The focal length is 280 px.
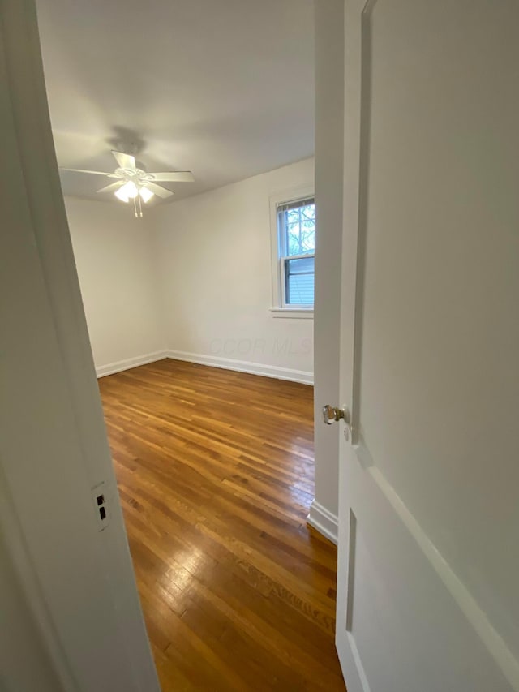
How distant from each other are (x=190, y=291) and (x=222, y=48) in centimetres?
326

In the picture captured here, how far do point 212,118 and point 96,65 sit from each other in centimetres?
82

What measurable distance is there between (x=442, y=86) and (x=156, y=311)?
5.16m

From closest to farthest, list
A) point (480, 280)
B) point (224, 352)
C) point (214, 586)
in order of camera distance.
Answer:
1. point (480, 280)
2. point (214, 586)
3. point (224, 352)

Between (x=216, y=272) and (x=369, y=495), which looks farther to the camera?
(x=216, y=272)

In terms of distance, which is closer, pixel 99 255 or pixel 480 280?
pixel 480 280

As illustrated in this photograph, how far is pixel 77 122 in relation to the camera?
6.94 feet

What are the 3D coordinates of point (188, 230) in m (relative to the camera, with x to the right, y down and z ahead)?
(-1.10, -1.79, 4.30)

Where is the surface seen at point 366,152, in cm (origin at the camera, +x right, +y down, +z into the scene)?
(23, -42, 60)

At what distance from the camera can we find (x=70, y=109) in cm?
196

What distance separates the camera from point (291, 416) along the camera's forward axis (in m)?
2.84

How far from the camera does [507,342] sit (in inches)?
11.2

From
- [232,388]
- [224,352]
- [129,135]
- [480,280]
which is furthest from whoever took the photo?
[224,352]

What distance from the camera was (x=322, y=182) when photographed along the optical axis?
1.13 metres

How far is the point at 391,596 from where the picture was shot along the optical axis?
0.59 meters

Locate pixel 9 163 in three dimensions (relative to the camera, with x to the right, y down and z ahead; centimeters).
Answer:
(-35, -26, 39)

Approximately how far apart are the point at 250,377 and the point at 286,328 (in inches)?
36.1

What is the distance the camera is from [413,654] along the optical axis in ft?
1.65

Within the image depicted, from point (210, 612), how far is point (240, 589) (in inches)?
5.9

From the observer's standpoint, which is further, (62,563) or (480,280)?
(62,563)

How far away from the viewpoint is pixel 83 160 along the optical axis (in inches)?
108

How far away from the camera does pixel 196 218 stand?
4148mm

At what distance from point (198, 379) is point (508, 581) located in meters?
3.96
